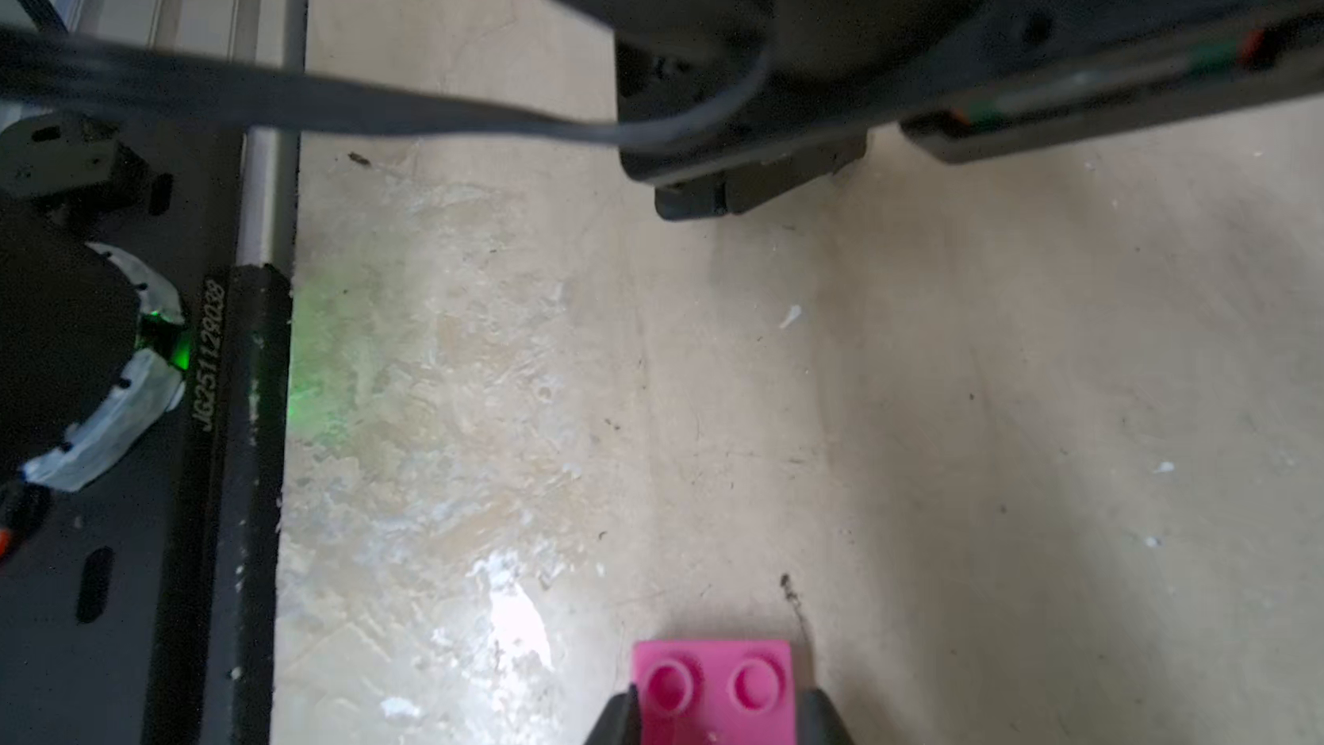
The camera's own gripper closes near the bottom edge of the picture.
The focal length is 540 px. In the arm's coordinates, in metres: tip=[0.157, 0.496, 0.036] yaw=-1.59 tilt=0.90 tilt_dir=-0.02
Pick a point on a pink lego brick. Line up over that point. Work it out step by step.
Pink lego brick: at (716, 743)
Going straight down, the gripper lands at: (715, 722)
Error right in the picture: about 0.000 m
Error up in the picture: about -0.003 m
Picture right, in the arm's axes = (cos(yaw), sin(yaw)) = (cos(-1.59), sin(-1.59)) = (-0.019, -1.000)
Picture up, in the arm's axes = (-sin(yaw), cos(yaw)) = (1.000, -0.019)
Move = error right * picture right + error up * picture up = 0.000 * (-0.019, -1.000) + (-0.003) * (1.000, -0.019) = (-0.003, 0.000) m
Target = tip + move = (0.157, 0.496) + (-0.003, 0.000) = (0.154, 0.496) m
Length of the move = sqrt((-0.003)^2 + 0.000^2) = 0.003 m
Lined up already (within 0.02 m)? 0.003 < 0.02, so yes
